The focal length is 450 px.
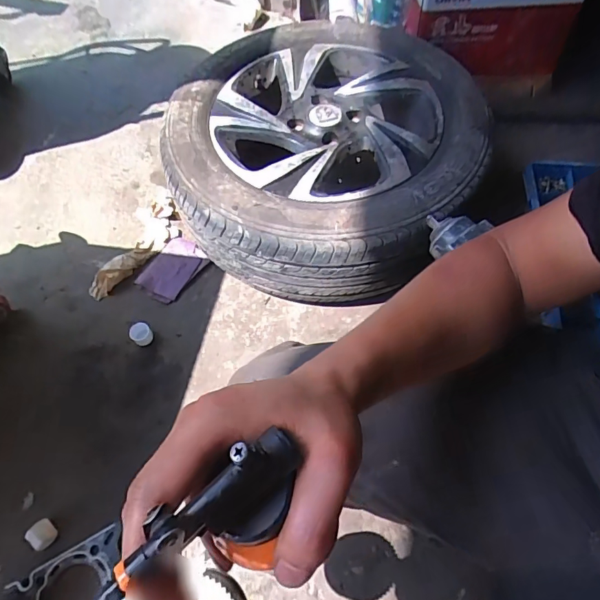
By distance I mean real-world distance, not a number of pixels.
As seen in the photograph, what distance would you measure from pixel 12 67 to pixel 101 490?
4.111 feet

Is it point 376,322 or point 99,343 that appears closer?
point 376,322

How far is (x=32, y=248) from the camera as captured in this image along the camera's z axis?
39.05 inches

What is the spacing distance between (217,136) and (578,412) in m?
0.708

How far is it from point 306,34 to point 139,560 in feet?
3.498

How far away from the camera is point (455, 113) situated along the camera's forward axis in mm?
851

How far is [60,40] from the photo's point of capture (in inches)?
51.61

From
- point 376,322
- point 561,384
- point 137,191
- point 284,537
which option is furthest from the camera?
point 137,191

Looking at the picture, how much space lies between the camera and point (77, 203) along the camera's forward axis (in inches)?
40.85

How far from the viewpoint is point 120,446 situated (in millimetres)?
749

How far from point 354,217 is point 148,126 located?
2.255 feet

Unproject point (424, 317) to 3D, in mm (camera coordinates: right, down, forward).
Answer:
(90, 13, 323)

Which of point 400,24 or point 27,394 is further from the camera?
point 400,24

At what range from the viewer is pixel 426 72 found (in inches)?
35.79

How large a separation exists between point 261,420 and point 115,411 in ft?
2.135

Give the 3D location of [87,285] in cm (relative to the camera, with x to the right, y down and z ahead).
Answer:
(-43.5, -2.9, 91.8)

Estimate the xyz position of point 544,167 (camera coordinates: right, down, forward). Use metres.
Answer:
(0.544, -0.294, 0.998)

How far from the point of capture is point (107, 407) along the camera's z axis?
77.3 cm

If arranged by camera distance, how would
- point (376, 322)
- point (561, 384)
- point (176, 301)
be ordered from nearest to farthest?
point (376, 322), point (561, 384), point (176, 301)

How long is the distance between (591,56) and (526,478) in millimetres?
1156

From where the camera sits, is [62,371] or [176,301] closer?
[62,371]

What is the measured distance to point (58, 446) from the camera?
76.5 centimetres

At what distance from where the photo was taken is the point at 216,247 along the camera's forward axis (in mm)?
807
